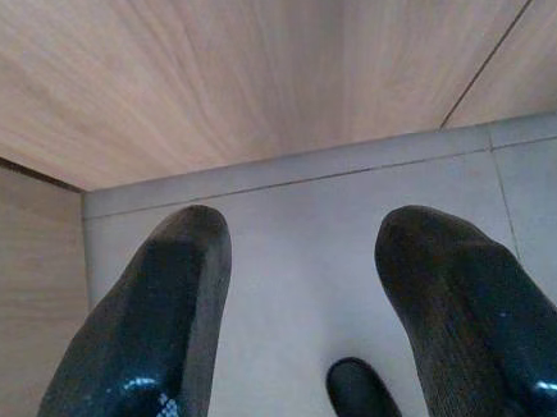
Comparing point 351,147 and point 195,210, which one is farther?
point 351,147

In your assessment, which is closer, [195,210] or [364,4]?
[195,210]

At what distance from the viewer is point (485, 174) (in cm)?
68.3

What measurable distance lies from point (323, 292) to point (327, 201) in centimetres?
12.0

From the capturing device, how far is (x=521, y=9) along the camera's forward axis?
1.221 feet

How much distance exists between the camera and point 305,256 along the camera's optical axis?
693mm

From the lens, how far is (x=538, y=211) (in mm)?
677

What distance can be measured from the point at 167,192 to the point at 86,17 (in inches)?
17.06

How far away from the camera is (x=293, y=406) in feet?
2.20

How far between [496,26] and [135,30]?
26.9 cm

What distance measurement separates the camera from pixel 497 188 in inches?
26.77

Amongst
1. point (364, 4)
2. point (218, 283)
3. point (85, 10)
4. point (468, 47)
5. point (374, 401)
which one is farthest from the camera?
point (374, 401)

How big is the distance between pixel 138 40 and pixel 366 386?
20.00 inches

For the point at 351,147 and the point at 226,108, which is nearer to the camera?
the point at 226,108

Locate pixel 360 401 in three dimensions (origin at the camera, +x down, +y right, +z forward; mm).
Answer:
(239, 101, 654)

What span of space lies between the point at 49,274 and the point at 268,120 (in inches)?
12.04

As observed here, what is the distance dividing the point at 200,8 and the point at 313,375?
0.50m

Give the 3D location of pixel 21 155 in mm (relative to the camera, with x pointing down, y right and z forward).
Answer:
(-54, -262, 524)

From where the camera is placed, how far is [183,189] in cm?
72.0

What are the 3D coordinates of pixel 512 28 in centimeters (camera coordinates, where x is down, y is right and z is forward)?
(-14.0, 18.2, 40.2)

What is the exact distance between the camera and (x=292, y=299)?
688mm

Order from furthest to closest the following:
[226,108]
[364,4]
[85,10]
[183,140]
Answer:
[183,140]
[226,108]
[364,4]
[85,10]

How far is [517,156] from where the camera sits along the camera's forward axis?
2.249 ft
